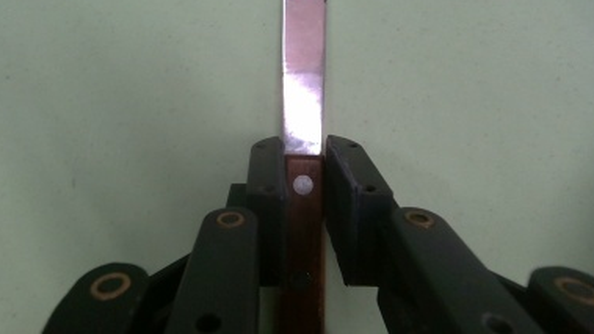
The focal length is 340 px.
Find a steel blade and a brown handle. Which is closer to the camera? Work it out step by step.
Steel blade: pixel (304, 58), depth ≈ 11.8 cm
Brown handle: pixel (303, 232), depth ≈ 8.9 cm
Compare the depths: 8.9 < 11.8
Closer: brown handle
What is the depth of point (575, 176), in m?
0.11
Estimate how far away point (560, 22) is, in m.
0.11
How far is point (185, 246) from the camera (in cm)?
11.5
